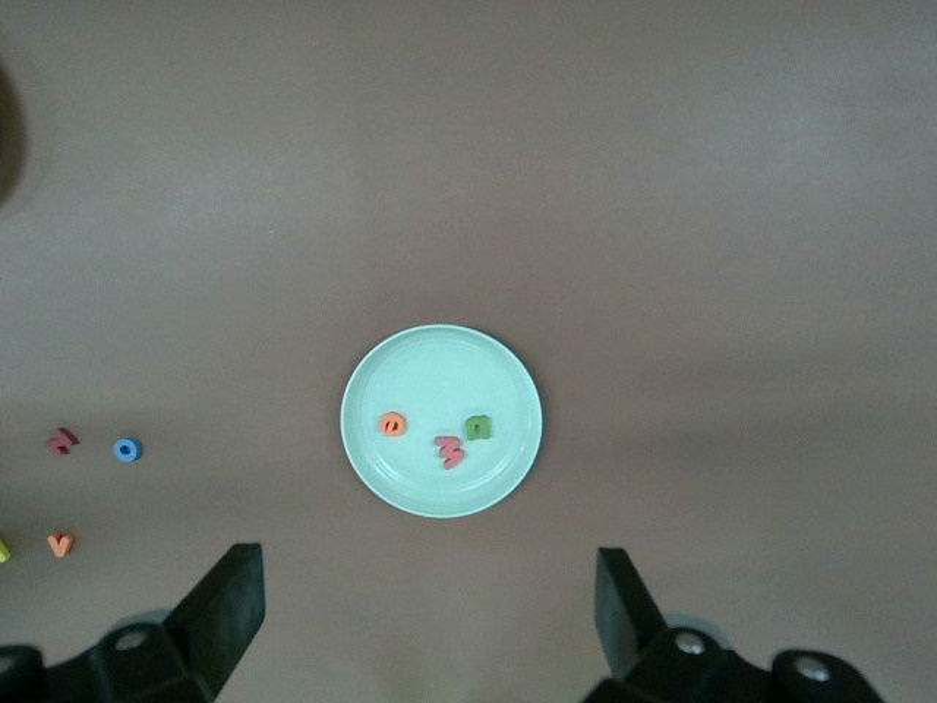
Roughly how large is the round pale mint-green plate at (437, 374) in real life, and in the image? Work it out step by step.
True size ≈ 19.7 cm
Edges: (341, 421), (540, 421)
Size in the image = 540 − 341 = 199 px
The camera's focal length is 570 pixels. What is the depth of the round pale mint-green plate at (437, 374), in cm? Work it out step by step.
Distance = focal length × true size ÷ size in the image = 570 × 19.7 ÷ 199 = 56.4 cm
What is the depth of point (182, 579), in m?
0.623
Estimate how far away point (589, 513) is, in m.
0.595
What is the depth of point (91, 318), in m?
0.573
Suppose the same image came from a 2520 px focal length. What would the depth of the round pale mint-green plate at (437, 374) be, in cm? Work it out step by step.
Distance = focal length × true size ÷ size in the image = 2520 × 19.7 ÷ 199 = 249.5 cm
